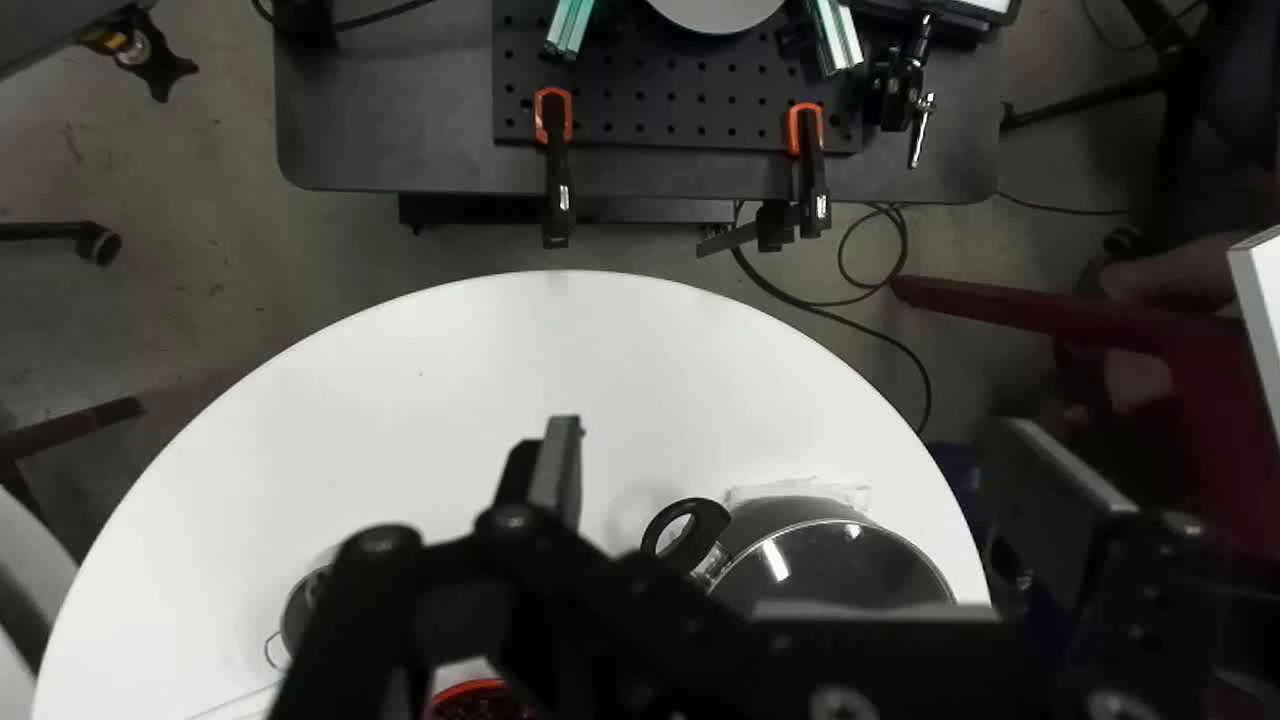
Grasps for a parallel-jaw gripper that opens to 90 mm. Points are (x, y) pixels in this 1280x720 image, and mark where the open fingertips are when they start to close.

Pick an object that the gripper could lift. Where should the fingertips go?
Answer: [[532, 166], [580, 167]]

